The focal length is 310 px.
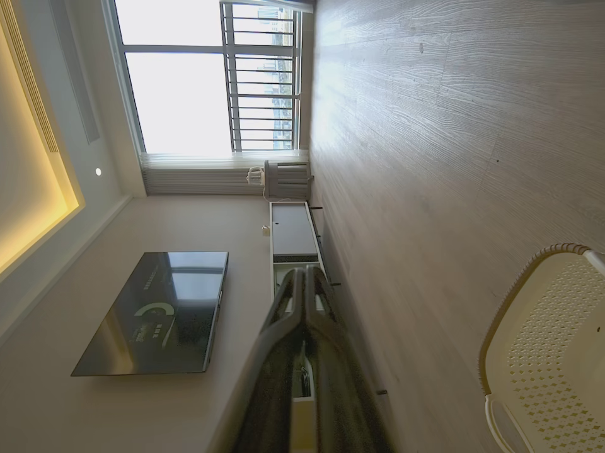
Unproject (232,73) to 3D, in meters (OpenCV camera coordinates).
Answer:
(-0.836, -1.839, 3.700)

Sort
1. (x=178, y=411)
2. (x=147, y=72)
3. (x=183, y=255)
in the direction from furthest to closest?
(x=147, y=72) → (x=183, y=255) → (x=178, y=411)

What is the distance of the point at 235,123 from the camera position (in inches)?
155.51

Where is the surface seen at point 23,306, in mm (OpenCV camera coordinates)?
(-2254, 651, 2439)

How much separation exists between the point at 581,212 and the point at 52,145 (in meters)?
3.779

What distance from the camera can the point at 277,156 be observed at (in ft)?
12.431

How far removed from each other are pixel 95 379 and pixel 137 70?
3.534 m

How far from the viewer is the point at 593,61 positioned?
0.442m

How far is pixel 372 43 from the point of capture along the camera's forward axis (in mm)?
1413

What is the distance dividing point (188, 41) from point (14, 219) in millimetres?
2616

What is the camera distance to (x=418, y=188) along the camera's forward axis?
3.411 ft

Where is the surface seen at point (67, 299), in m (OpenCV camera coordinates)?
(-1.918, 0.596, 2.495)

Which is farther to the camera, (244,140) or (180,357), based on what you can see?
(244,140)

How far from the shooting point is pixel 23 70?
103.10 inches

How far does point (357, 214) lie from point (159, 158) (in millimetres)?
3221

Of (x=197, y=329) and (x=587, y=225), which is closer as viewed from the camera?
(x=587, y=225)

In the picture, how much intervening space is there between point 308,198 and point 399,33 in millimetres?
2607

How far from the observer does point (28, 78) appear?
2.651 meters

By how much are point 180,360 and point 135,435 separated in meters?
0.418

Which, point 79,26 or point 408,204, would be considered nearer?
point 408,204

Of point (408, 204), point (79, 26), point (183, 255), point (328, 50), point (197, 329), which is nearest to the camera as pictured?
point (408, 204)

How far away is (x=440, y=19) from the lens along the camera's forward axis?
0.845 m

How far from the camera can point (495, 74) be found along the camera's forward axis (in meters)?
0.652
